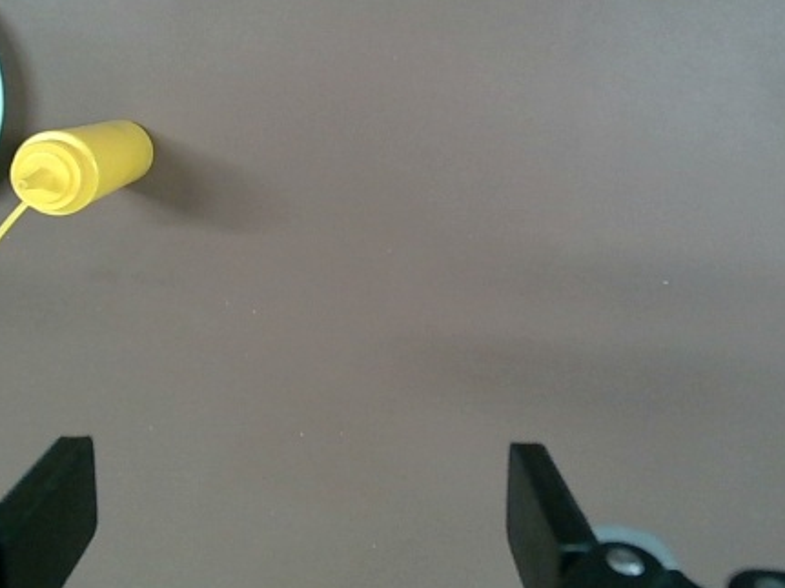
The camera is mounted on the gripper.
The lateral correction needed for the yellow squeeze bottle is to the left.
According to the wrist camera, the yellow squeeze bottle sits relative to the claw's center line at 5.2 centimetres up.
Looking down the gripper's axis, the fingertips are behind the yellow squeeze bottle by 24.2 centimetres.
